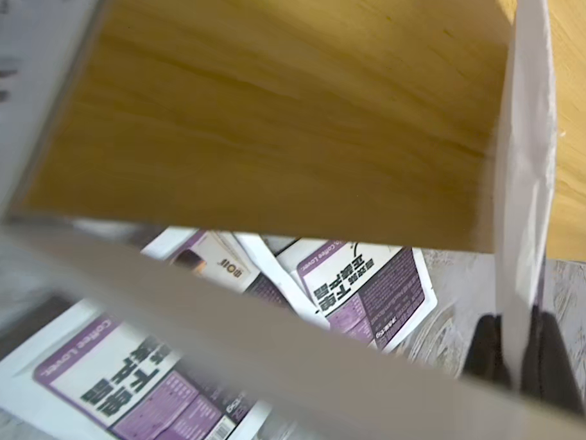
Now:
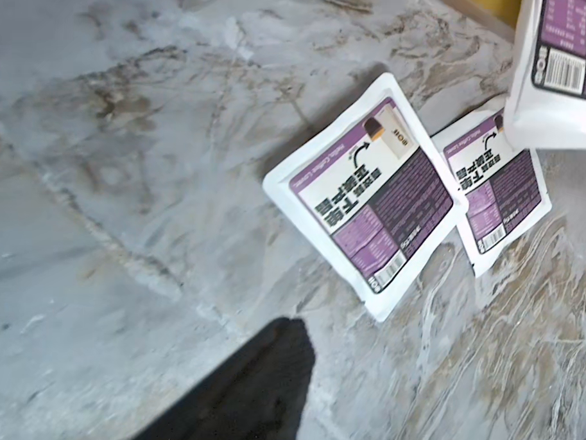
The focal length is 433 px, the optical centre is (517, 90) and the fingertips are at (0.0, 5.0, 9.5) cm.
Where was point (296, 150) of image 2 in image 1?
[48, 324]
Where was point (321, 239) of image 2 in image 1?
[92, 437]
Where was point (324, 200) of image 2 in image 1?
[98, 383]
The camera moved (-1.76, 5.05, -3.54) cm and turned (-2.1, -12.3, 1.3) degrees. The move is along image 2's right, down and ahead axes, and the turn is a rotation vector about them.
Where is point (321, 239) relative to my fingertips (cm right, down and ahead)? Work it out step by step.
In image 1: (92, 437)
Lens distortion: small
With the camera's turn undone = (92, 437) rotated by (2.1, 12.3, -1.3) degrees = (258, 368)
Parallax in y = 368 - 239 = 129 px
Pixels from centre = 368 - 90 = 278 px
Depth = (focal length * move down - pixels from centre * move ahead) / parallax = (433 * 5.05 - 278 * (-3.54)) / 129 = (2186.65 - (-984.12)) / 129 = 3170.77 / 129 = 24.6 cm
Right of the camera: about -11.1 cm
Down from the camera: about 7.9 cm
From the fingertips = (right, down, depth) - fingertips = (-11.1, 7.9, 24.6) - (0.0, 5.0, 9.5) = (-11.1, 2.9, 15.1) cm
Between the fingers? no
